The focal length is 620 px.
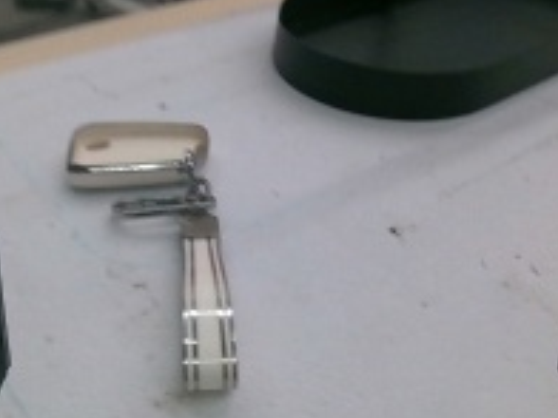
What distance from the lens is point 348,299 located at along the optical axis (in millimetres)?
247

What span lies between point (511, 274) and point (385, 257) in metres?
0.052

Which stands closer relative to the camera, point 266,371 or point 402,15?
point 266,371

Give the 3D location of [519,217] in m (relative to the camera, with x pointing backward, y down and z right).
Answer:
(-0.297, 0.004, 0.110)

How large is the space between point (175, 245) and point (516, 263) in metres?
0.146

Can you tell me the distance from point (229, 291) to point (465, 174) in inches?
5.78

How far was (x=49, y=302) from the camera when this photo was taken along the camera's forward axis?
0.762ft

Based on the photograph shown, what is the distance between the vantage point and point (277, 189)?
11.83 inches

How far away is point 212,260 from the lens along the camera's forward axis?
25.2cm

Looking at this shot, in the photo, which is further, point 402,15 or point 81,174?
point 402,15

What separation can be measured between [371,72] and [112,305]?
0.636ft

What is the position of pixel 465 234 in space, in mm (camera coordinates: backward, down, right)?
(-284, 12, 82)

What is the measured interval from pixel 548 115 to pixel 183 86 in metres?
0.214

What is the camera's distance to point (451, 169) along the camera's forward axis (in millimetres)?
324

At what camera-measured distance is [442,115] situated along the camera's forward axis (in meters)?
0.360

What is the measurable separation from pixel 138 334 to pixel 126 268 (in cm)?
3.5

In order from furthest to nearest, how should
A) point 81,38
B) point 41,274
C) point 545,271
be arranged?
point 81,38 > point 545,271 > point 41,274

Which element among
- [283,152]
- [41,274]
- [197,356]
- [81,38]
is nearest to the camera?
[197,356]

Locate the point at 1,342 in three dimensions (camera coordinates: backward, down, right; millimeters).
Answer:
(-86, 20, -40)

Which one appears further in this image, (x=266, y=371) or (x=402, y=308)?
(x=402, y=308)

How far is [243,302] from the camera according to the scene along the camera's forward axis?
0.793ft

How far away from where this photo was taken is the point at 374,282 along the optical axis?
0.256 m

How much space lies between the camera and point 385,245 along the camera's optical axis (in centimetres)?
27.4
